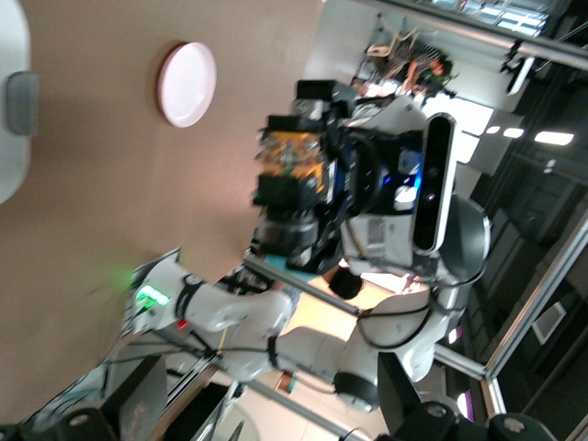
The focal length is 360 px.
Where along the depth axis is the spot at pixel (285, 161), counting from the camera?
8.3 inches
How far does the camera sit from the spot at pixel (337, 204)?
10.1 inches
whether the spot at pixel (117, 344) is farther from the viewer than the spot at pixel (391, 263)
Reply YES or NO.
YES
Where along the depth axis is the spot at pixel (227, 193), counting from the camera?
46.6 inches
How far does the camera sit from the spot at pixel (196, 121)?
34.4 inches
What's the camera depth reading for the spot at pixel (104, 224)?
29.0 inches
